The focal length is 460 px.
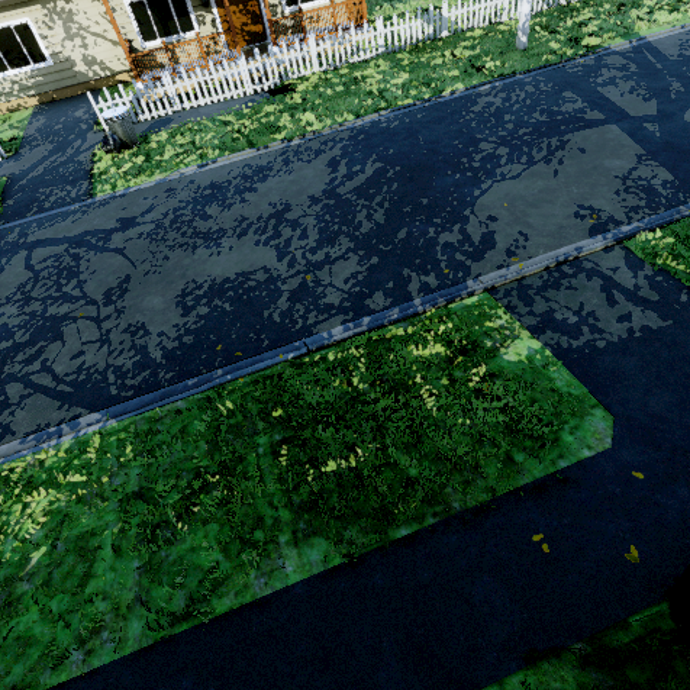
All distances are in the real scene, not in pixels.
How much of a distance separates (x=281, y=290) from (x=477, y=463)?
4.09 meters

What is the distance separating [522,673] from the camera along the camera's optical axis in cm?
373

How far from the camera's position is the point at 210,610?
432 cm

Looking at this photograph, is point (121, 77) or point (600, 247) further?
point (121, 77)

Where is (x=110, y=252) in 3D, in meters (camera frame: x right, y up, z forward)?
(-4.58, 1.82, 8.93)

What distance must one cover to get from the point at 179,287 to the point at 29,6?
1356 cm

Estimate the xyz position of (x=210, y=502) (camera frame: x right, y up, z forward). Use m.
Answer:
(-1.42, -1.64, 4.98)

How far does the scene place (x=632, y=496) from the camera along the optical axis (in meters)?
4.47

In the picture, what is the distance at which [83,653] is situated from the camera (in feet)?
13.9

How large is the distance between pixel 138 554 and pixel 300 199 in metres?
6.92

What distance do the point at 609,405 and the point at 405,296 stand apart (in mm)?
3038

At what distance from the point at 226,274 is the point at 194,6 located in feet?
40.8

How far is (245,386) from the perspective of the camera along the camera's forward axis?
20.4ft

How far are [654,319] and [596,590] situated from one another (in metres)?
3.52

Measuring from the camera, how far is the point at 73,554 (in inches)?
189

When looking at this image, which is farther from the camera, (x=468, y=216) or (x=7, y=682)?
(x=468, y=216)

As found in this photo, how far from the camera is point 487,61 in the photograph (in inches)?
504

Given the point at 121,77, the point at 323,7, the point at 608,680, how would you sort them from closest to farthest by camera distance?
the point at 608,680 → the point at 323,7 → the point at 121,77

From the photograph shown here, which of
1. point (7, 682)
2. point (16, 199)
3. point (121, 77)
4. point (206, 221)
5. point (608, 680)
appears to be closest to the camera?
point (608, 680)

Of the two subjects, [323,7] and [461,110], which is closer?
[461,110]

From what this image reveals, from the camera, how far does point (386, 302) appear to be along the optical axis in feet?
22.8

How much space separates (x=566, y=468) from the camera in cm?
473

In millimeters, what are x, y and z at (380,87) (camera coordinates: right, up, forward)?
(991, 7269, 12689)
